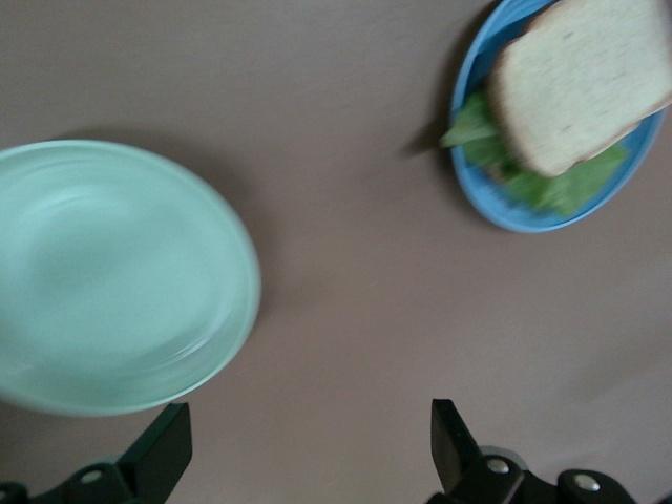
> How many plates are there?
Two plates
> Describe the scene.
A pale green plate sits empty on the left of a plain brownish-grey surface. At the upper right, a blue plate holds a sandwich with white bread and green lettuce. Two black gripper fingers are visible along the bottom edge.
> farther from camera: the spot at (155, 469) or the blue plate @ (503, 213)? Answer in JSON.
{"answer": "blue plate @ (503, 213)"}
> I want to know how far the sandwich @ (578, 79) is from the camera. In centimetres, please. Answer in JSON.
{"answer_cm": 27.4}
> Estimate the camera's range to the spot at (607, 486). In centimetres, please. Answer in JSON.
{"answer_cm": 9.3}
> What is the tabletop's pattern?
Plain, with no clear pattern
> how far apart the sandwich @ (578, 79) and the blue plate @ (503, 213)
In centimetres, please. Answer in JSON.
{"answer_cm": 11.1}
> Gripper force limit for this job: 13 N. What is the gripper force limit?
The gripper force limit is 13 N.
